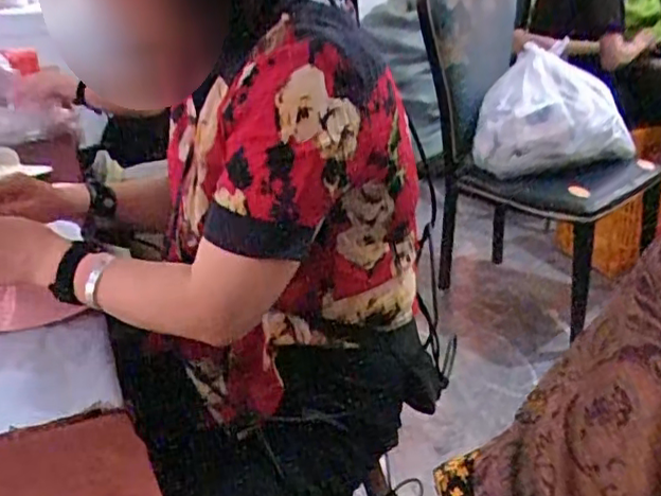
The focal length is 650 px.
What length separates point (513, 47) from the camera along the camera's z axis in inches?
82.86

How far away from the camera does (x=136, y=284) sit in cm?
66.7

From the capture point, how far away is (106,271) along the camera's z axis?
2.225 feet

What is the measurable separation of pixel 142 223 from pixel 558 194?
1.13 metres

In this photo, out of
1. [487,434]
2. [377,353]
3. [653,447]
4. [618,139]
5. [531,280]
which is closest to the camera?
[653,447]

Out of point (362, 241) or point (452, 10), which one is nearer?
point (362, 241)

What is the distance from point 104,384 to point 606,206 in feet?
4.80

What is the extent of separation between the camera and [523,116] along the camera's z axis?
1797mm

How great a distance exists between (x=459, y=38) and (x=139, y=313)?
1442 mm

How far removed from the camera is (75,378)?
67.4cm

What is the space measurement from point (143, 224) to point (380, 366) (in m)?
0.45

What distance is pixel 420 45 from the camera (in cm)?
283.8

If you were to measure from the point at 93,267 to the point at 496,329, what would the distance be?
157.3cm

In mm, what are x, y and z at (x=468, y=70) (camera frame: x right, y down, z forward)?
(407, -523, 1919)

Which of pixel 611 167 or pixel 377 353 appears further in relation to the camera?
pixel 611 167

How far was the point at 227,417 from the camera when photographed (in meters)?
0.75

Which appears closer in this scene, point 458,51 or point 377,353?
point 377,353

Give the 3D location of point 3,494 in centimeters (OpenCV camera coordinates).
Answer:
(-18.1, 13.6, 36.0)

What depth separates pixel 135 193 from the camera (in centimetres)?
95.8

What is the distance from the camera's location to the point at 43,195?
854 millimetres

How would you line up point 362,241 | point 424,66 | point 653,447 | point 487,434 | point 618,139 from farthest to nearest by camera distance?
point 424,66
point 618,139
point 487,434
point 362,241
point 653,447

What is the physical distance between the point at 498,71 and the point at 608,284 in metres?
0.78

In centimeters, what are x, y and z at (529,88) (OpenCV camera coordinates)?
(54.4, -43.6, 178.3)
